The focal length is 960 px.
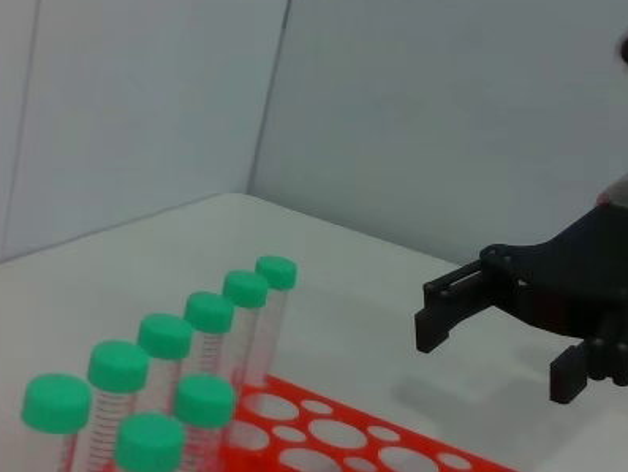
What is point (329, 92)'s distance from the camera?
990 millimetres

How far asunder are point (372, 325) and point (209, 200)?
285 millimetres

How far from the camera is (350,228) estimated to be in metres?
1.018

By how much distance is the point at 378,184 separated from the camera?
994 mm

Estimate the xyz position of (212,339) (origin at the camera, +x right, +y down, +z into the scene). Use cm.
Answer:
(-4.3, 4.4, 40.9)

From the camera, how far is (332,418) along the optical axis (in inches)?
19.08

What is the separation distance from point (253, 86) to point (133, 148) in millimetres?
205

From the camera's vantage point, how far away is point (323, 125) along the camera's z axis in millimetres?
1001

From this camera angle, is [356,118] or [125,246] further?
[356,118]

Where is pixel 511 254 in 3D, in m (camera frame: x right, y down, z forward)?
(0.108, 0.010, 0.531)

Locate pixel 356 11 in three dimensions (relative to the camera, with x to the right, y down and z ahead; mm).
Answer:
(42, -223, 962)

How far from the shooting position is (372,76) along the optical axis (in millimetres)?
970

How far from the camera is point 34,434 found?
0.310m

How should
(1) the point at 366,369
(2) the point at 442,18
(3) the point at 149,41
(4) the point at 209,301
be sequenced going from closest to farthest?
(4) the point at 209,301 → (1) the point at 366,369 → (3) the point at 149,41 → (2) the point at 442,18

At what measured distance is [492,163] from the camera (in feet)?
3.106

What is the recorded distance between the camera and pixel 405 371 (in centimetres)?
69.0

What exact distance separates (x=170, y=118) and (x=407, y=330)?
282 mm

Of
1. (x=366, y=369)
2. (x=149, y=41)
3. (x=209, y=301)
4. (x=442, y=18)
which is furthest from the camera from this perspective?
(x=442, y=18)

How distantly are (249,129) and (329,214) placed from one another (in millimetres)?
124

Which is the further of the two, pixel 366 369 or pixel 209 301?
pixel 366 369

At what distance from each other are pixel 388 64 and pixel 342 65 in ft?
0.158

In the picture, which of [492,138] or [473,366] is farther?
[492,138]

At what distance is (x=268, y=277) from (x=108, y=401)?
5.56 inches
